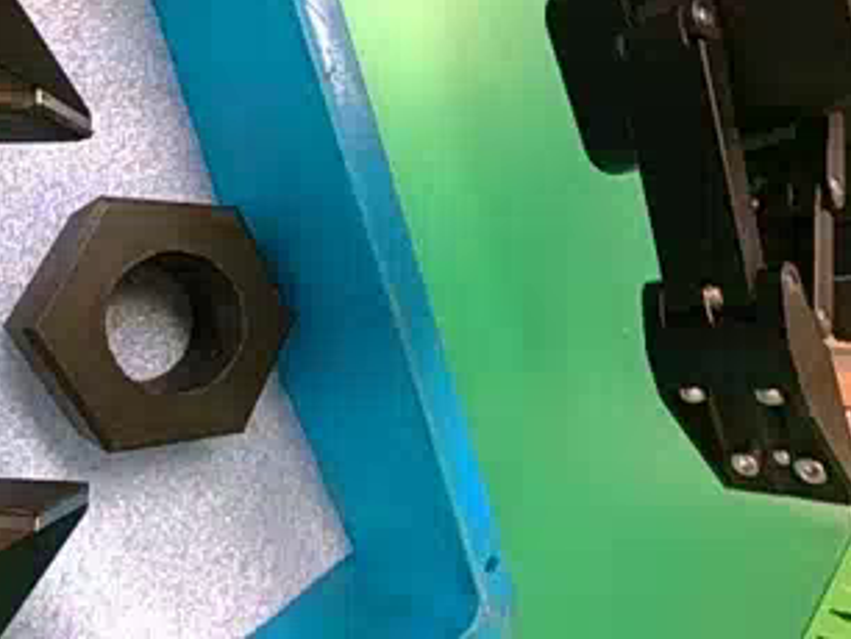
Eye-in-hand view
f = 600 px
The estimated width of the nut is 9.4 centimetres.
Looking through the camera, the blue bin is about 21.7 centimetres away.
